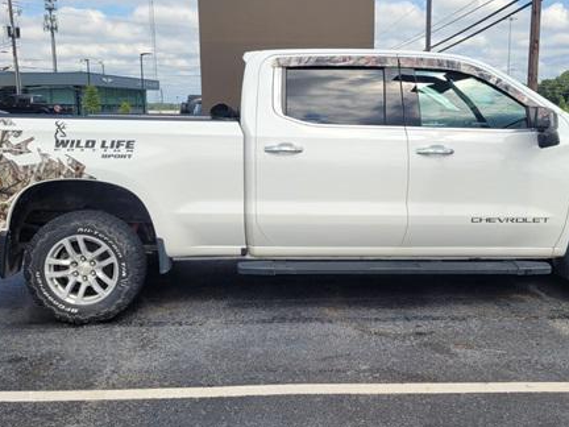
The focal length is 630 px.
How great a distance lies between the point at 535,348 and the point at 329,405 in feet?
5.29

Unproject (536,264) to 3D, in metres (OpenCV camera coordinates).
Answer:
(1.97, 0.40, 4.78)

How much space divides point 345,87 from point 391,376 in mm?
2191

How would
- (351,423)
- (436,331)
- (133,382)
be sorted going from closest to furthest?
1. (351,423)
2. (133,382)
3. (436,331)

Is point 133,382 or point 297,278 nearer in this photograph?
point 133,382

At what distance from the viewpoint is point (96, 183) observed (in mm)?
4786

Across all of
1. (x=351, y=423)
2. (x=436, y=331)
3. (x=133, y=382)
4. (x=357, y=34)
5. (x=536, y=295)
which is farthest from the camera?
(x=357, y=34)

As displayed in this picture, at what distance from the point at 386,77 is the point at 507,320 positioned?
207 centimetres

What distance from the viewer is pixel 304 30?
1876 centimetres

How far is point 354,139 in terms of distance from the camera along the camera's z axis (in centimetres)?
458

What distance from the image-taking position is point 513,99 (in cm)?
467

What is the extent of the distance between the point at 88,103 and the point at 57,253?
53552 mm

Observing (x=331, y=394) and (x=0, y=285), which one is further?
(x=0, y=285)

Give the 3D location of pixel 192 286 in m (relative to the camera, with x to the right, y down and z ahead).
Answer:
(-0.83, 0.66, 5.77)

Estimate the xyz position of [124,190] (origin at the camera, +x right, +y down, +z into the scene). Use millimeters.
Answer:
(-1203, -176, 4820)

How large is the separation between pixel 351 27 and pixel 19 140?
15477 mm

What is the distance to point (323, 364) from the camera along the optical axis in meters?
3.93

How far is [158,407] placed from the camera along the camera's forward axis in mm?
3429

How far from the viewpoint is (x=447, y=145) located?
15.0 ft

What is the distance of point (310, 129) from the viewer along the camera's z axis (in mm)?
4604

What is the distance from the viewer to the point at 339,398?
3458mm

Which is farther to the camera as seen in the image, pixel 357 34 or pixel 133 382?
pixel 357 34

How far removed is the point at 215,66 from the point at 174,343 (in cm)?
1565
